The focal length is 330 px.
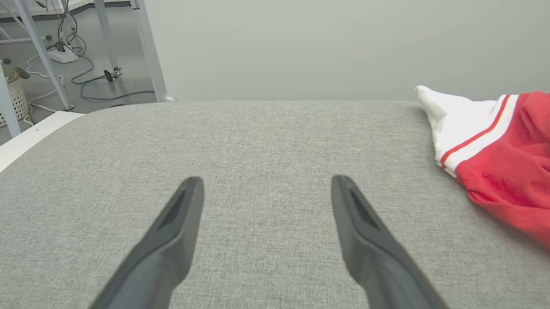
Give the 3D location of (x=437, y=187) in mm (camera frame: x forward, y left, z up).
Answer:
(245, -120, -25)

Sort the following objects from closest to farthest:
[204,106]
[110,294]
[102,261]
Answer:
[110,294] → [102,261] → [204,106]

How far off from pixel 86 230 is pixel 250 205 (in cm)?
12.3

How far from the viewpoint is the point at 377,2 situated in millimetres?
526

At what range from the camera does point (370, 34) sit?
0.56 metres

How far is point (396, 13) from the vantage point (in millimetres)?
532

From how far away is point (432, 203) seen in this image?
232 millimetres

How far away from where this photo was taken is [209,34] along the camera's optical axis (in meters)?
0.59

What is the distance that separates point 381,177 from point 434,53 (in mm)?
400

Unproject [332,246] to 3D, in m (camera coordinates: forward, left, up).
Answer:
(0.205, -0.036, -0.058)

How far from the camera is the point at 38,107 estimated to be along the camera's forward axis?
4.014 feet

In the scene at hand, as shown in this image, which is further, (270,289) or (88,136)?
(88,136)

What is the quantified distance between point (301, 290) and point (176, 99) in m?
0.59

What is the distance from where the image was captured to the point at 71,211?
244mm

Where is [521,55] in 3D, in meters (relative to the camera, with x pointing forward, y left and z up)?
(0.540, -0.399, 0.161)

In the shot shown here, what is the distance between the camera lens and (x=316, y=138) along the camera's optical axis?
309 mm

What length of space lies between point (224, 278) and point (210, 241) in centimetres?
3.0

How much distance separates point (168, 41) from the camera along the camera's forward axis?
614mm

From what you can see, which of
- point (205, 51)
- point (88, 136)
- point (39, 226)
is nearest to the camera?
point (39, 226)

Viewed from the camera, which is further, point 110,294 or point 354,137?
point 354,137

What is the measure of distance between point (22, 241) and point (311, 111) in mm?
292

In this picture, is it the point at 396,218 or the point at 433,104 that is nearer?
the point at 396,218

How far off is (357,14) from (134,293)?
56.6cm
